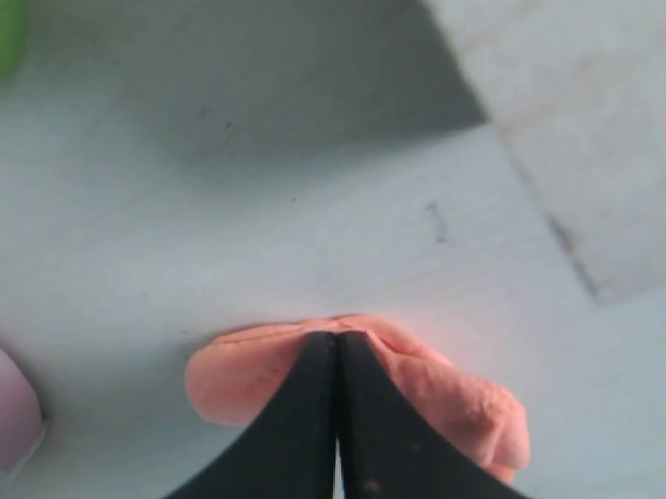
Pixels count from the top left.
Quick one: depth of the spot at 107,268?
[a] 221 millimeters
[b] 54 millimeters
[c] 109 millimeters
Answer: [c] 109 millimeters
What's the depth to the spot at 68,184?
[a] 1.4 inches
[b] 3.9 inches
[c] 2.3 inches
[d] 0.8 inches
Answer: [b] 3.9 inches
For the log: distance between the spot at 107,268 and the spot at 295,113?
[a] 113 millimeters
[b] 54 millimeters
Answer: [b] 54 millimeters
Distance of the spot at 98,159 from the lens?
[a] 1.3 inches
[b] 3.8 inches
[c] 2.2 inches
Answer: [b] 3.8 inches
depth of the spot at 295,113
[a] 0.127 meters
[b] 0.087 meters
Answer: [b] 0.087 meters
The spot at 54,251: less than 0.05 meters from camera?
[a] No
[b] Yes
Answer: [a] No
